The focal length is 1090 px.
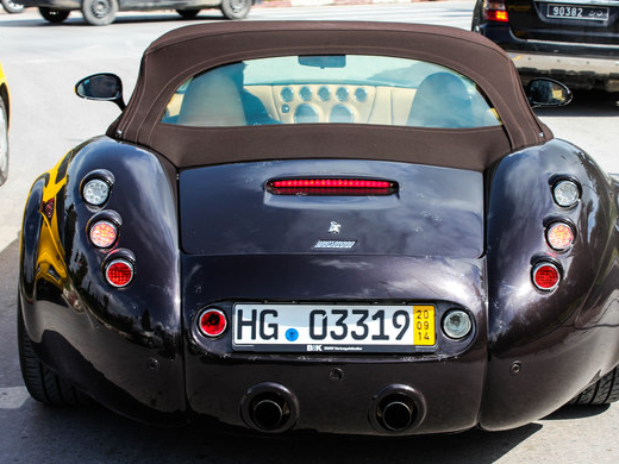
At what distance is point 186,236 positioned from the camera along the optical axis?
11.2ft

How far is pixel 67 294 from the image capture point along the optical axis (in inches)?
135

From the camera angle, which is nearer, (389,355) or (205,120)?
(389,355)

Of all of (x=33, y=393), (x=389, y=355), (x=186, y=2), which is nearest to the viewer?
(x=389, y=355)

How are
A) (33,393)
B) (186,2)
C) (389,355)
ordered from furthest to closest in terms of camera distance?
(186,2) > (33,393) > (389,355)

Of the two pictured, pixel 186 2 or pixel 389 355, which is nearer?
pixel 389 355

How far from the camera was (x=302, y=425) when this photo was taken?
3.25m

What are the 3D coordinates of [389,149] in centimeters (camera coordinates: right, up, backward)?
(28, 29, -380)

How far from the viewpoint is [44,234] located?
3655 millimetres

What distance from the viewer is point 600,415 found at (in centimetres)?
400

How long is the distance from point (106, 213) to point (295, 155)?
26.8 inches

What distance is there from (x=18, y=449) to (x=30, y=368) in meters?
0.31

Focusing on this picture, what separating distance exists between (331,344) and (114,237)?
30.8 inches

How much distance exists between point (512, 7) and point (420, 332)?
833 centimetres

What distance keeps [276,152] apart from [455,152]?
24.7 inches

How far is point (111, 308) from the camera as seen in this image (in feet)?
10.9

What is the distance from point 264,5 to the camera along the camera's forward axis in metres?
26.7

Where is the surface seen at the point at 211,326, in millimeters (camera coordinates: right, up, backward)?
(-289, -279, -3220)

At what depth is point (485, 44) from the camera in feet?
14.4

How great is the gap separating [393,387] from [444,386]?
0.16 metres

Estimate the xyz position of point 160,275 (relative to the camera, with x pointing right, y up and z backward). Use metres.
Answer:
(-0.45, -0.13, -3.30)

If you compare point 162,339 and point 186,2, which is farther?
point 186,2

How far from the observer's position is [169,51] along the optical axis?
428 cm
